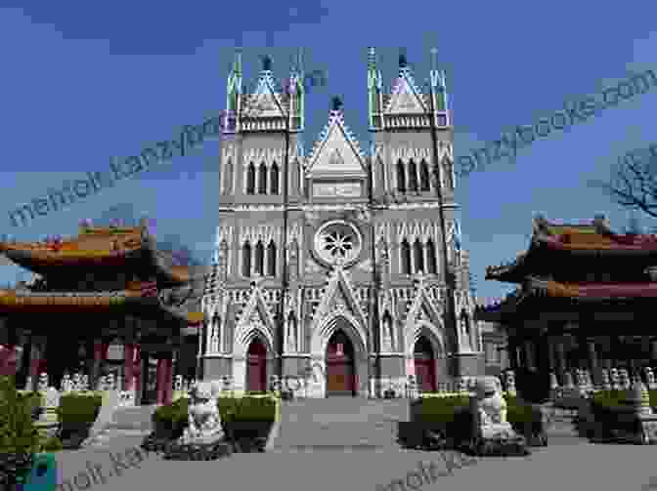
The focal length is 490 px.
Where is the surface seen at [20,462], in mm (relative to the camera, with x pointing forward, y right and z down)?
(6320, -3979, 2800)

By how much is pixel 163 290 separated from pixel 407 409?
13709 millimetres

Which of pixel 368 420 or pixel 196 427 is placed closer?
pixel 196 427

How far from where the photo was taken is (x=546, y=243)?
22578 mm

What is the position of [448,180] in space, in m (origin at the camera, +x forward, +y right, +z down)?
(31.81, 7.78, -4.25)

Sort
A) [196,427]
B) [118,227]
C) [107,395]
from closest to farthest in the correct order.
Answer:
[196,427], [107,395], [118,227]

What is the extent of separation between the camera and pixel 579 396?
1719 centimetres

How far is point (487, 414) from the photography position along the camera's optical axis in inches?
476

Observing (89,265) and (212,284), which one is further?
(212,284)

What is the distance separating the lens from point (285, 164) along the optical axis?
32938 mm

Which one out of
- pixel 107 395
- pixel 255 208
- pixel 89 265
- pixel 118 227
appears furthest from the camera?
pixel 255 208

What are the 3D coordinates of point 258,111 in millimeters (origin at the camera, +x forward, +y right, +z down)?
(34688, -4949, -9483)

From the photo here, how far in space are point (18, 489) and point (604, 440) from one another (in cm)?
1441

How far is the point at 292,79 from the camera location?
118 feet

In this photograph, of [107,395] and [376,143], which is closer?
[107,395]

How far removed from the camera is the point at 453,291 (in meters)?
28.6

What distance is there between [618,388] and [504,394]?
4.83m

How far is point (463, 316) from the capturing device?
28.0 metres

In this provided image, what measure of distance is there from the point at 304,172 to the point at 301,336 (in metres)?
11.1

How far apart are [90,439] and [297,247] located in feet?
56.7

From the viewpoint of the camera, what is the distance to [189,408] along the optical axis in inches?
484

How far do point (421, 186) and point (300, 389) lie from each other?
49.5 ft

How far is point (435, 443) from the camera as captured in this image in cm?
1298
